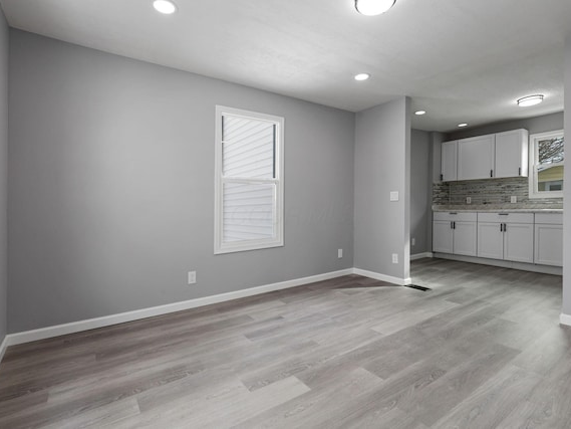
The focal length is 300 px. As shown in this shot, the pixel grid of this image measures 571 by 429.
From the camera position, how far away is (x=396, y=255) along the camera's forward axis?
13.4ft

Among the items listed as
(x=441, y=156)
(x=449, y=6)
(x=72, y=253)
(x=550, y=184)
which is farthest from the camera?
(x=441, y=156)

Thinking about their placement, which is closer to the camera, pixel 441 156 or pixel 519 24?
pixel 519 24

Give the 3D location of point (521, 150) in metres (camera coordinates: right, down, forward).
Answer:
(3.95, -1.08, 4.95)

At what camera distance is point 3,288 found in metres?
2.31

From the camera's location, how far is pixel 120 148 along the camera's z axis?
2833 mm

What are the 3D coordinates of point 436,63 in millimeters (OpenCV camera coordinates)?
(1531, -1528, 3028)

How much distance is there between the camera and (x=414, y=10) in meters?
2.18

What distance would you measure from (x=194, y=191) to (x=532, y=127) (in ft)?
18.4

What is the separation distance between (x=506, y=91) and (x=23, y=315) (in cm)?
560

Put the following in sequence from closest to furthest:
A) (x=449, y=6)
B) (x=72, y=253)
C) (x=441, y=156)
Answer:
(x=449, y=6) < (x=72, y=253) < (x=441, y=156)

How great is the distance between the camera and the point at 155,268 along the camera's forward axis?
3014 mm

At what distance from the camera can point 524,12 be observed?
2.18 metres

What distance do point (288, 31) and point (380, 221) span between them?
9.08 ft

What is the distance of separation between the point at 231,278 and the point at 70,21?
2.69 metres

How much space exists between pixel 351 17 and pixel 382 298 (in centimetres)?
279

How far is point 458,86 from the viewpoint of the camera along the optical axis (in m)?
3.65

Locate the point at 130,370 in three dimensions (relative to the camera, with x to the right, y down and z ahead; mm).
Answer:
(-1023, 1032, 2041)

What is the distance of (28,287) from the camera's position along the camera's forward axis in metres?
2.49

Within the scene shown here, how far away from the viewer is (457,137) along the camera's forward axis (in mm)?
6163

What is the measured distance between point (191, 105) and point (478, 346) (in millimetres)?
3383

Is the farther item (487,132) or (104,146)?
(487,132)

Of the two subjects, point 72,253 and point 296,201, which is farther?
point 296,201
